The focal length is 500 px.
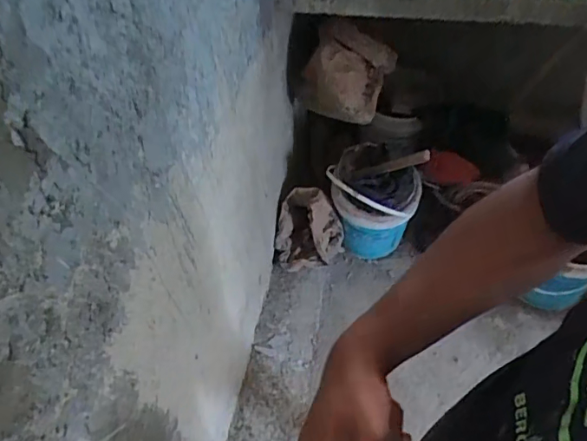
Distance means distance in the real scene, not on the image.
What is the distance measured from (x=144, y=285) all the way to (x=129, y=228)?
0.117m

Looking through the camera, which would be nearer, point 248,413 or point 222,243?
point 222,243

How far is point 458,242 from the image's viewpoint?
487 mm

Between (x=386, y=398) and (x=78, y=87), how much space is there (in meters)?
0.474

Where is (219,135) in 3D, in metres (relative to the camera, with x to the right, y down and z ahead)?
(-0.151, -0.174, 1.034)

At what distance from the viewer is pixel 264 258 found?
5.379ft

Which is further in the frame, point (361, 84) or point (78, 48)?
point (361, 84)

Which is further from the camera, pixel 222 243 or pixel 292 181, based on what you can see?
pixel 292 181

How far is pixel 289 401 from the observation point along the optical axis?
152.0 cm

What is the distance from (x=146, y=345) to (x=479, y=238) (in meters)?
0.590

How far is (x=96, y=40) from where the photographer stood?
61.2 centimetres

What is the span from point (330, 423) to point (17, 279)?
34.5cm

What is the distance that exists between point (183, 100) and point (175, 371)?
0.505m

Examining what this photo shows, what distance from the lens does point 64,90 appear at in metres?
0.554

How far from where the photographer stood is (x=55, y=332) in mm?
587

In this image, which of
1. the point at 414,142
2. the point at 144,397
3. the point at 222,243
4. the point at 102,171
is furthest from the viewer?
the point at 414,142

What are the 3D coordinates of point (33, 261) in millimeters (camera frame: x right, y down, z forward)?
(-277, 44, 537)

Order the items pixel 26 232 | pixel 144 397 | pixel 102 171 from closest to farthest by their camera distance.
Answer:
pixel 26 232, pixel 102 171, pixel 144 397

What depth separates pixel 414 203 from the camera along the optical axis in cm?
160.8

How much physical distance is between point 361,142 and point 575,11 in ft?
2.182

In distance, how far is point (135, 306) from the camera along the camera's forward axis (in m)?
0.786

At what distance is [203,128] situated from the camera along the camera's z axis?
0.968 m

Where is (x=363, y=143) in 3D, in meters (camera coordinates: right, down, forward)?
(0.224, -0.245, 1.604)
